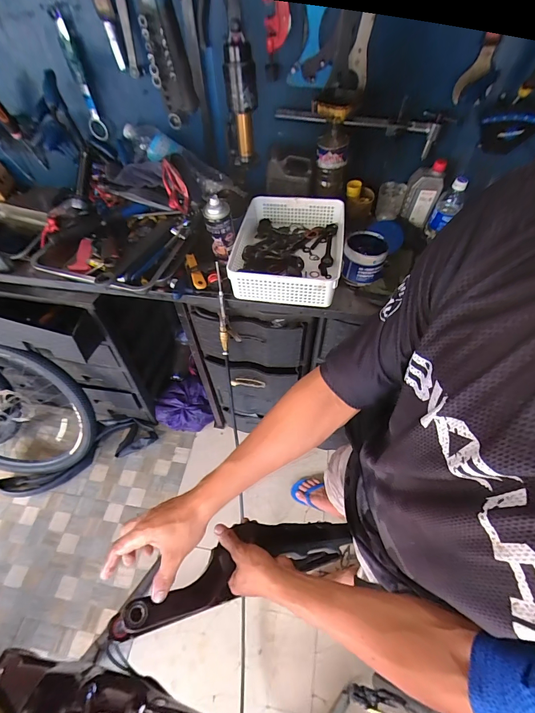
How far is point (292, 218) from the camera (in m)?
0.777
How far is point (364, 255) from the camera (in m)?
0.768
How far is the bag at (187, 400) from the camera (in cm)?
153.1
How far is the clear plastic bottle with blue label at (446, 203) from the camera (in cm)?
88.2
